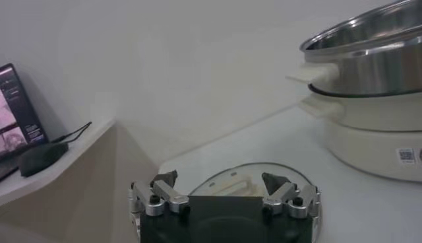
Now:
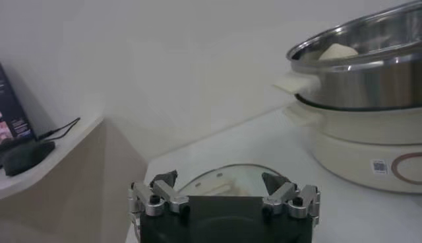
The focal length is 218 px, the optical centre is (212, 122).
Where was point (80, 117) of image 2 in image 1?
[91, 121]
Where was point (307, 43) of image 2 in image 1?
[320, 36]
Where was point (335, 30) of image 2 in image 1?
[350, 22]
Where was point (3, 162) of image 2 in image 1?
[19, 164]
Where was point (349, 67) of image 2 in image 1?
[367, 51]
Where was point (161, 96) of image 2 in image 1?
[171, 98]
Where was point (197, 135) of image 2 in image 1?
[208, 136]
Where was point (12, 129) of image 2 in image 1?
[25, 134]
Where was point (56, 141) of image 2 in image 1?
[69, 144]
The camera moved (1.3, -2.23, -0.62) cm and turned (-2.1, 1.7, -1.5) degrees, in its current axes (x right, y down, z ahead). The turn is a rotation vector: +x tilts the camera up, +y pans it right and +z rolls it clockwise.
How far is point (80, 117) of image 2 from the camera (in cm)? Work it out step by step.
Match in image 1: (91, 121)
Lens distortion: small
Without the rotation = (91, 121) rotated by (2.1, -1.7, 1.5) degrees = (82, 110)
Parallax in y = 110 − 117 = -7 px, too small to triangulate
Estimated depth ≈ 66.6 cm
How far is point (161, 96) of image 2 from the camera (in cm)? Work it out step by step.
Match in image 1: (171, 98)
Lens distortion: small
Without the rotation = (171, 98) rotated by (2.1, -1.7, 1.5) degrees = (165, 89)
Parallax in y = 89 − 96 = -7 px, too small to triangulate
Estimated depth ≈ 66.7 cm
